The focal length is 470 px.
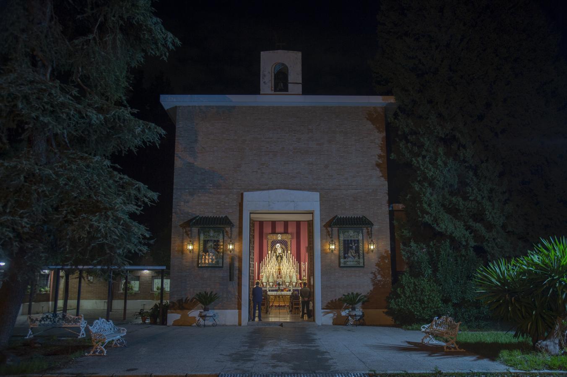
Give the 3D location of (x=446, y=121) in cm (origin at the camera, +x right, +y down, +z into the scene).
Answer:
(604, -249, 1731)

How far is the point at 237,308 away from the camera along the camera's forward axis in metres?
17.0

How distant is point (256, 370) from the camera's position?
352 inches

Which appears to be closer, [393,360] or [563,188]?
[393,360]

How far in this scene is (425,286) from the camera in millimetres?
15633

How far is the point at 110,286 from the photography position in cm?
1574

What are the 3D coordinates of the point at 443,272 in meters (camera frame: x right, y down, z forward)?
(5.49, 2.86, 15.95)

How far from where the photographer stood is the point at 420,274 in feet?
53.5

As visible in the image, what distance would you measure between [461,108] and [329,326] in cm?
936

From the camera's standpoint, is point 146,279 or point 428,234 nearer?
point 428,234

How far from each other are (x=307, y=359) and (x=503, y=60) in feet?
44.3

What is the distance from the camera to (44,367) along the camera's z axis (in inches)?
358

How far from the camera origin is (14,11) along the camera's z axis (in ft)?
35.1

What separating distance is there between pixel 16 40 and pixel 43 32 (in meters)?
0.63

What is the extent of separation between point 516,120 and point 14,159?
52.1ft

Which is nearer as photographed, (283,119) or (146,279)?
(283,119)

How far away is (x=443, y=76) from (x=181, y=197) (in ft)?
35.7

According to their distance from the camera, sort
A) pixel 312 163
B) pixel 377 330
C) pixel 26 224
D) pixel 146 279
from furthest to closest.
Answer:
pixel 146 279 → pixel 312 163 → pixel 377 330 → pixel 26 224

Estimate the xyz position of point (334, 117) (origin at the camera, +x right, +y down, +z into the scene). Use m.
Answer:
(2.00, -2.83, 18.45)

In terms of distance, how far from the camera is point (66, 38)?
40.4 feet

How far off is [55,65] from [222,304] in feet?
32.0

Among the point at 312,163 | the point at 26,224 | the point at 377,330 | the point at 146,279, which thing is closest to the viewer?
the point at 26,224

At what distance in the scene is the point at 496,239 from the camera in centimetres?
1634
